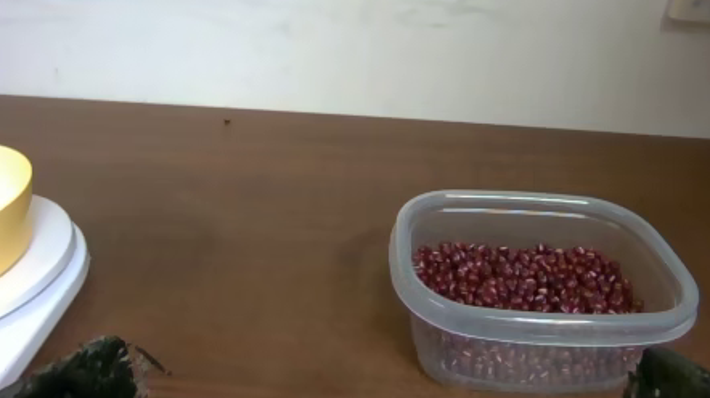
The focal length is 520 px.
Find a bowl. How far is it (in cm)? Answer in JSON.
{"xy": [493, 349], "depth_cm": 26.5}
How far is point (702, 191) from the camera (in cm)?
52.7
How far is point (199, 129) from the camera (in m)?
0.562
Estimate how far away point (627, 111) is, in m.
0.627
